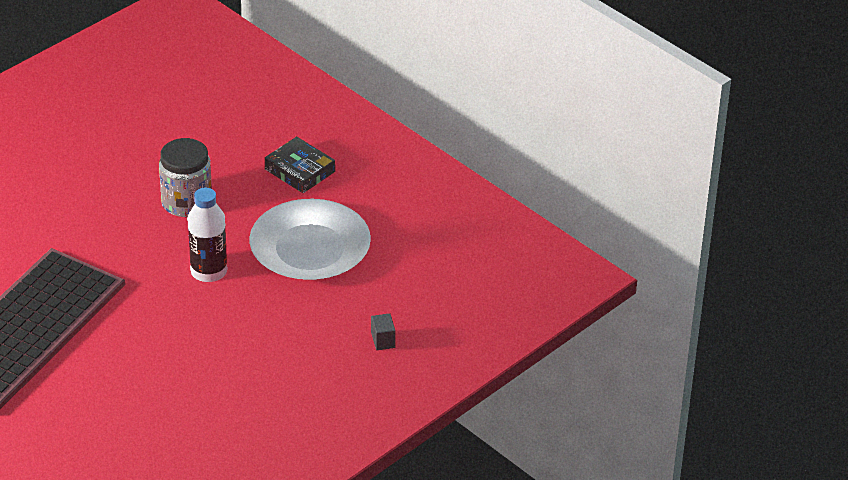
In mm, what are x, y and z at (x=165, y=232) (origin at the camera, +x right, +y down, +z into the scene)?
(-377, -11, 3648)

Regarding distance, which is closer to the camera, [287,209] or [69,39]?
[287,209]

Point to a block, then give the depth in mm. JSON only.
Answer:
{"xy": [383, 331], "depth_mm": 3452}

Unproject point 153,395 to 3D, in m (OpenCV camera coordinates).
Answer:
(-0.368, 0.212, 3.401)

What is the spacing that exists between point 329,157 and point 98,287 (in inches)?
16.78

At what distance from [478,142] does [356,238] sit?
0.41m

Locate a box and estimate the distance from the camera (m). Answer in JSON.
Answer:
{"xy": [299, 164], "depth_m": 3.729}

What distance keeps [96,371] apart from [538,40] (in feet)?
2.73

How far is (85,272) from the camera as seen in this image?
140.00 inches

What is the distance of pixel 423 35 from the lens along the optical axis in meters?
3.93

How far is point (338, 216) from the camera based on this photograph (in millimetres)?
3661

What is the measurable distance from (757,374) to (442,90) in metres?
0.92

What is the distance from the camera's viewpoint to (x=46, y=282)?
11.611ft

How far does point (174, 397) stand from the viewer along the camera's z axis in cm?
339.9

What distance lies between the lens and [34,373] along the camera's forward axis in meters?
3.42

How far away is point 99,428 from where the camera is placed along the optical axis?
335.3 centimetres

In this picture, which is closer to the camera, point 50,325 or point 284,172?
point 50,325

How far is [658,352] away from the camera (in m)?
3.87
